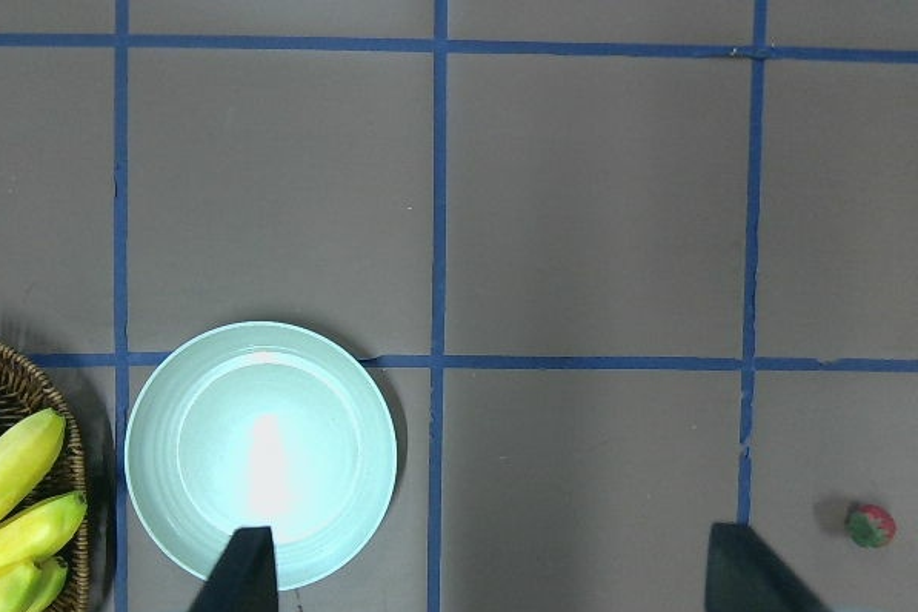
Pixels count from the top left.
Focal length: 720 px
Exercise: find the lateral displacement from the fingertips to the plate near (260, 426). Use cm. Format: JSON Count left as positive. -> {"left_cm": 15.2}
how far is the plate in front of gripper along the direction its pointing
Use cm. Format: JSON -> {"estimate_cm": 36.4}
